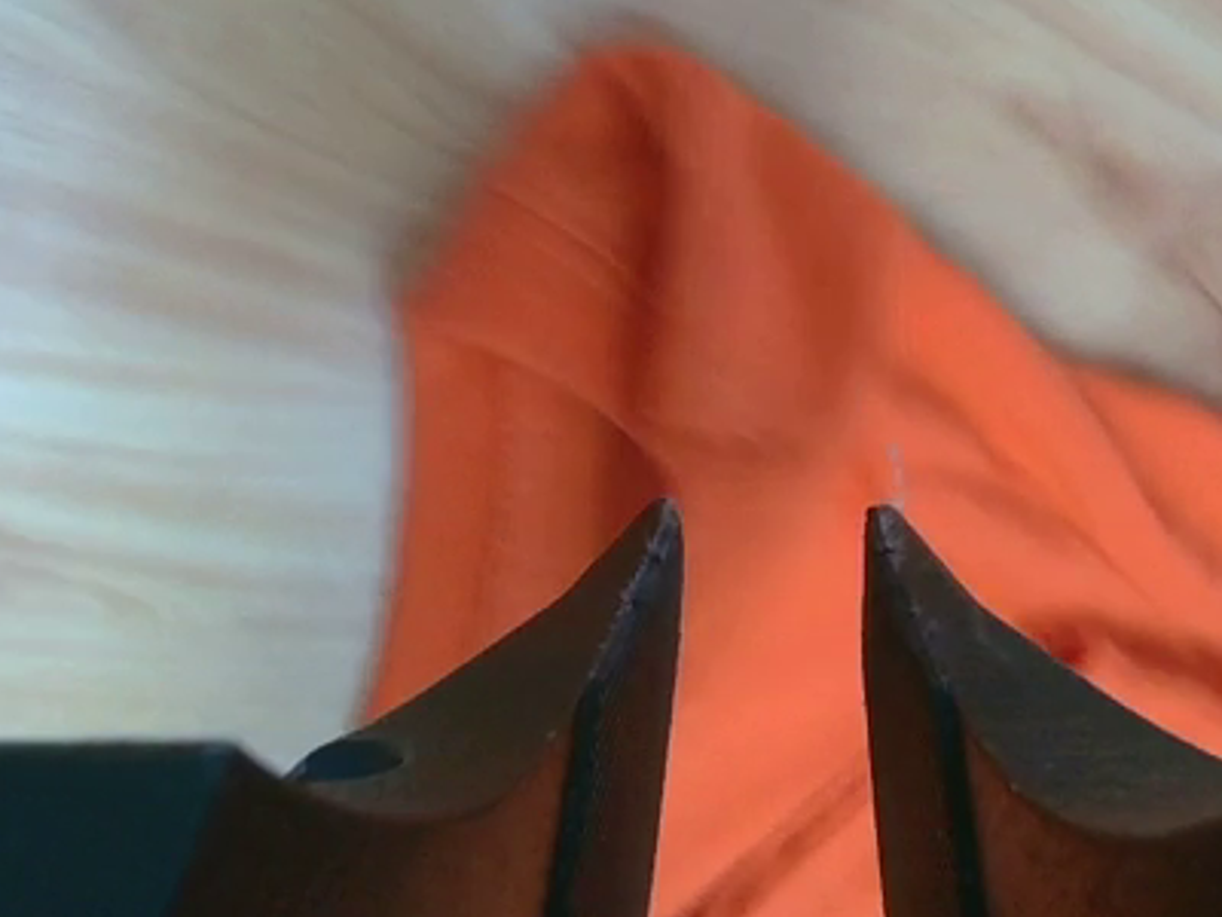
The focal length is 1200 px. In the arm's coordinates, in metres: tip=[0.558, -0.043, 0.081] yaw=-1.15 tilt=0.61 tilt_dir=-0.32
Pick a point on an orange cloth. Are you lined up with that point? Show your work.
Orange cloth: pixel (673, 304)
Going straight down, the gripper lands at: (614, 357)
Error right in the picture ≈ 0.010 m
Error up in the picture ≈ 0.008 m
Picture right, in the arm's axes = (cos(yaw), sin(yaw)) = (cos(-1.15), sin(-1.15)) = (0.408, -0.913)
Picture up, in the arm's axes = (-sin(yaw), cos(yaw)) = (0.913, 0.408)
Move = error right × picture right + error up × picture up = 0.010 × (0.408, -0.913) + 0.008 × (0.913, 0.408) = (0.011, -0.006) m
Target = tip + move = (0.558, -0.043) + (0.011, -0.006) = (0.569, -0.049) m
Length of the move = √(0.011² + (-0.006)²) = 0.013 m
Lined up (within 0.02 m)? 0.013 < 0.02, so yes
